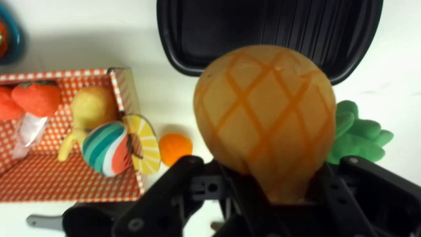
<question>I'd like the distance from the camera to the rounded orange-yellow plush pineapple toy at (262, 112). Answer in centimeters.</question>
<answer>around 9.8 centimeters</answer>
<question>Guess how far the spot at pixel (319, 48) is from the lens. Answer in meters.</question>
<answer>around 0.315 meters</answer>
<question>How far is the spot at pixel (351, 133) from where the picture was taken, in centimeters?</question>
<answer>around 17.8 centimeters</answer>
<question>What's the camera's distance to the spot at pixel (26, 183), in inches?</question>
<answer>around 14.1 inches</answer>
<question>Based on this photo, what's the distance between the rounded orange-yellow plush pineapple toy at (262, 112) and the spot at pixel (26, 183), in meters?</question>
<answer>around 0.405 meters</answer>
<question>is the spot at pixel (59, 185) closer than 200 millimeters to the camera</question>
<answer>no</answer>
